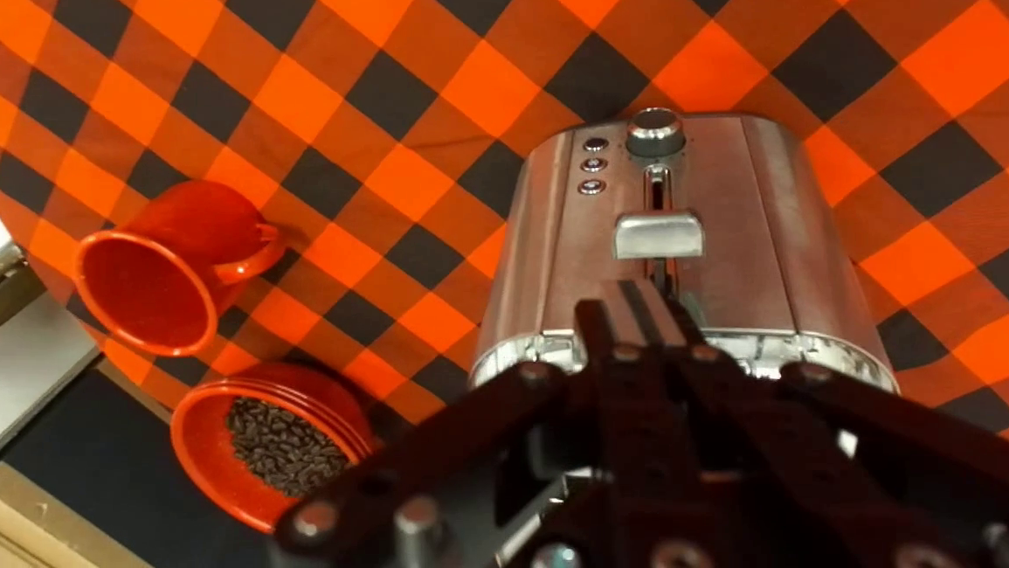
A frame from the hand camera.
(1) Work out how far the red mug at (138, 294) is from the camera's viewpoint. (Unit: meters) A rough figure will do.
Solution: 0.43 m
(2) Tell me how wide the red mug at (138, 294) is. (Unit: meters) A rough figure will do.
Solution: 0.08 m
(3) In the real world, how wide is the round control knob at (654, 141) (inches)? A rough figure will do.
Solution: 1 in
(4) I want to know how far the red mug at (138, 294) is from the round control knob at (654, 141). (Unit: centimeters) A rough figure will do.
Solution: 35 cm
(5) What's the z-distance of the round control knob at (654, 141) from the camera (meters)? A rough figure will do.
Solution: 0.30 m
